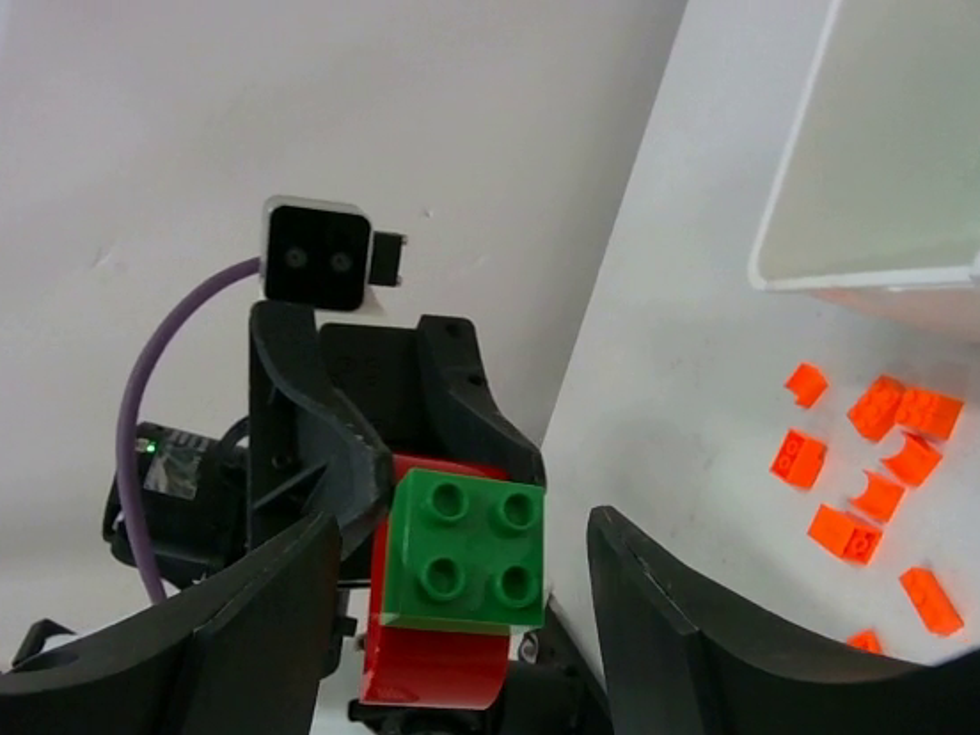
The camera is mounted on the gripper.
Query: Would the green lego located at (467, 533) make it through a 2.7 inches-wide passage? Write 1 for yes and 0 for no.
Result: 1
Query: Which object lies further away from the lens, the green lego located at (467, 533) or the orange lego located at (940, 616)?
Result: orange lego
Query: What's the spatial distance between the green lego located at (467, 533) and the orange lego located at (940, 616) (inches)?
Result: 7.8
